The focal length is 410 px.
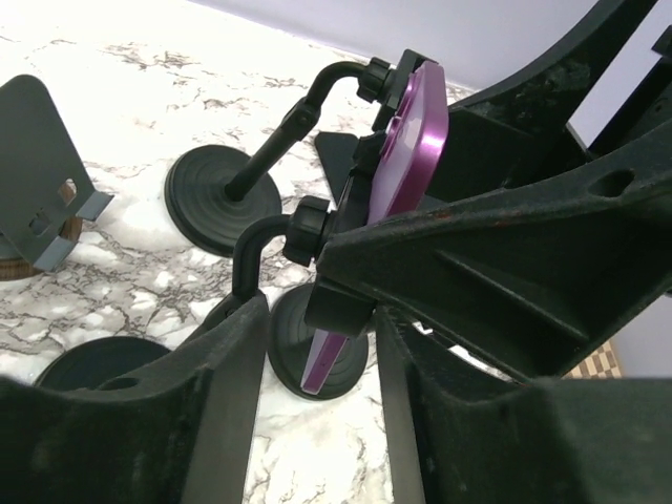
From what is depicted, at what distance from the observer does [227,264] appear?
37.4 centimetres

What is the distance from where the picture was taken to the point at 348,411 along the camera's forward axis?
399mm

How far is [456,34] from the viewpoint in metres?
0.677

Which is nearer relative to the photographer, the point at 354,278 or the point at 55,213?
the point at 354,278

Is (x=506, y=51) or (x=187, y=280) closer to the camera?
(x=187, y=280)

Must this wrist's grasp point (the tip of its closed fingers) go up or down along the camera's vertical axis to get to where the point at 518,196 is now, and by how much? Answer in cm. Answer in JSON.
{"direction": "up", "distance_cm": 3.4}

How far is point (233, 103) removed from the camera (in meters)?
0.445

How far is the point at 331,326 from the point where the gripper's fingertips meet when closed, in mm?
7

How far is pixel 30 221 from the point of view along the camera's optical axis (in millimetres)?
239

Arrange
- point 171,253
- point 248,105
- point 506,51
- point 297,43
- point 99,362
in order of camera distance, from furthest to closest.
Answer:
1. point 506,51
2. point 297,43
3. point 248,105
4. point 171,253
5. point 99,362

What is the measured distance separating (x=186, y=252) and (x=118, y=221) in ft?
0.192

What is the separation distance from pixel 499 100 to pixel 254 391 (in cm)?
14.5

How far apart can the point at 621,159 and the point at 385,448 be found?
0.381m

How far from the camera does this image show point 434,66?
144mm

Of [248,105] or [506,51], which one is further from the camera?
[506,51]

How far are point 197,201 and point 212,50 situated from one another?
20.2 centimetres

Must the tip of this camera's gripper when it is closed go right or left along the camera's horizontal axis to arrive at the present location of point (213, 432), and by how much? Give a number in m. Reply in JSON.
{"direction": "left", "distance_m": 0.020}

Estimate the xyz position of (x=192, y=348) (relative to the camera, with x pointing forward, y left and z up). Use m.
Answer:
(0.098, 0.035, -0.022)

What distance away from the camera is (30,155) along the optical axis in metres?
0.225

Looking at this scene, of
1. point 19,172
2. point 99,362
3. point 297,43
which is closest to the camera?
point 19,172

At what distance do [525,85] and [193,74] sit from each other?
0.368m

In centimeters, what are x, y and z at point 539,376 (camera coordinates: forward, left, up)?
(12.5, -6.1, -3.7)

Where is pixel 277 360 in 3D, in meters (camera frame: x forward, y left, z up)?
(0.362, 0.054, -0.091)

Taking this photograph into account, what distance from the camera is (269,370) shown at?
0.364 metres

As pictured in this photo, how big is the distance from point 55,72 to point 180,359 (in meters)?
0.365

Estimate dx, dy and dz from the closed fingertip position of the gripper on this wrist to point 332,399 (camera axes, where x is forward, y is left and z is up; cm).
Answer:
(23.8, 0.0, -11.5)

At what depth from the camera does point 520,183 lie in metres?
0.186
